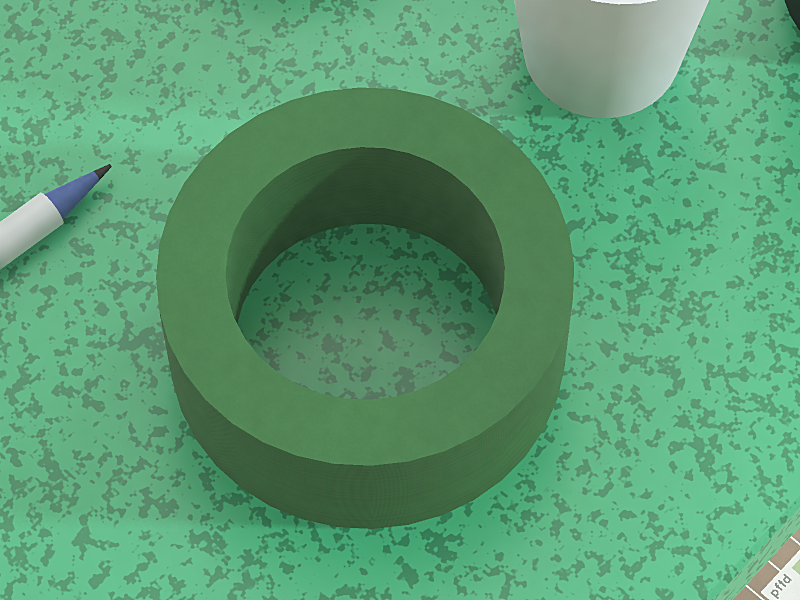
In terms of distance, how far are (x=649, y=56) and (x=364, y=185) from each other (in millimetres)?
89

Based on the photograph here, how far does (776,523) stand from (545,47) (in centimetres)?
15.0

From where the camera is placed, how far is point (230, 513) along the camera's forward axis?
0.816 meters

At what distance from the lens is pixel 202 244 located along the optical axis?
31.40 inches

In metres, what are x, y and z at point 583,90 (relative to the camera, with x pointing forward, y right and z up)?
(0.850, 0.053, 0.061)

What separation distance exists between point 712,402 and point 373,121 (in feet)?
0.411

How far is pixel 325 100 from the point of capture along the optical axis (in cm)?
81.6

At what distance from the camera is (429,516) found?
0.813 m

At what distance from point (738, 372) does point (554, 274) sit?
0.240 ft

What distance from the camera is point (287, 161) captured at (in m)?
0.808

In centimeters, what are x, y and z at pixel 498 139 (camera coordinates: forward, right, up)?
(81.1, 2.7, 4.5)

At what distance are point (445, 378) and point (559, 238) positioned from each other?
0.052 m

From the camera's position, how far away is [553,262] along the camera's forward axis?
795 mm

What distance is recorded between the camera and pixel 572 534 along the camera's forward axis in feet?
2.667

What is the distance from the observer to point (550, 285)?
79.2cm

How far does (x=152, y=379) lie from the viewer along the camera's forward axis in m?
0.833

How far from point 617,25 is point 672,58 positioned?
0.044m

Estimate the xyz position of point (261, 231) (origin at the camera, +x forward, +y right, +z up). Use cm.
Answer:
(82.6, -3.9, 1.9)
